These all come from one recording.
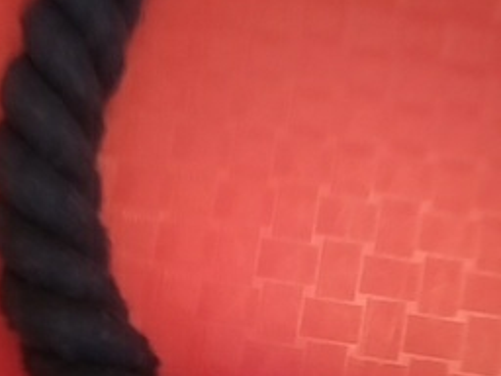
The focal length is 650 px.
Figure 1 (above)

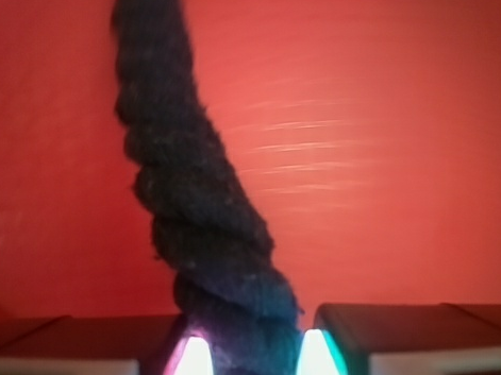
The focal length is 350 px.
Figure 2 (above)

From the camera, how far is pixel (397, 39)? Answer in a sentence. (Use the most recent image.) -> It's 14.6 cm away.
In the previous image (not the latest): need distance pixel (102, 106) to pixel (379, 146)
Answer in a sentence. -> They're about 4.6 cm apart.
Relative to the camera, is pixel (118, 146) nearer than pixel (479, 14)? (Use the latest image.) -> Yes
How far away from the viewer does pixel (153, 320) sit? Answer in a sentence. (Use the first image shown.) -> It's roughly 10.2 cm from the lens.
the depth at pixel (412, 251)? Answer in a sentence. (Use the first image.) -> The depth is 11.1 cm.
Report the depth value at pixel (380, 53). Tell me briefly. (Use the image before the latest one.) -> 11.7 cm from the camera.
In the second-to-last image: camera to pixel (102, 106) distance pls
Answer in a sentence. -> It's roughly 10.6 cm from the lens.
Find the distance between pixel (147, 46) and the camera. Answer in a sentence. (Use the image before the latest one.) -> That's 11.2 cm.
